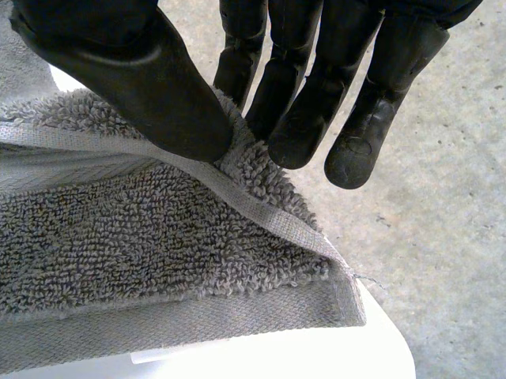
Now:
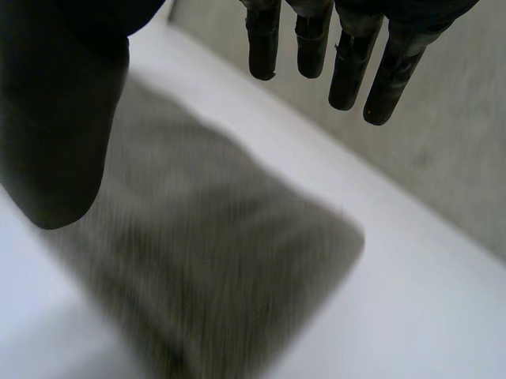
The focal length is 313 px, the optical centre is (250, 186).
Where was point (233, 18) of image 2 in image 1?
out of view
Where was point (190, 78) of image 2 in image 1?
out of view
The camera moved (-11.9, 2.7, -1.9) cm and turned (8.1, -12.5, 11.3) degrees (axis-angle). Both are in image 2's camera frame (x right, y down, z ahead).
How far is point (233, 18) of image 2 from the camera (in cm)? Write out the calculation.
Same point in image 1: out of view, so can't triangulate
Depth: about 78.8 cm
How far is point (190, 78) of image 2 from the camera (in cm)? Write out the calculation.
Same point in image 1: out of view, so can't triangulate
Depth: about 62.5 cm
